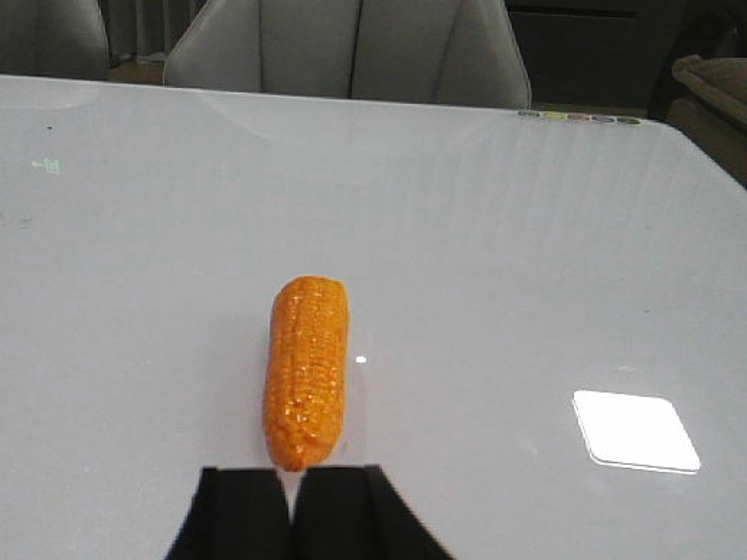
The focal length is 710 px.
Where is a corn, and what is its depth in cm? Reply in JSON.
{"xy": [309, 322], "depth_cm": 36.5}
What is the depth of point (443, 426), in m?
0.369
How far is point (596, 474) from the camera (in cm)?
34.6
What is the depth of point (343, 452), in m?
0.350
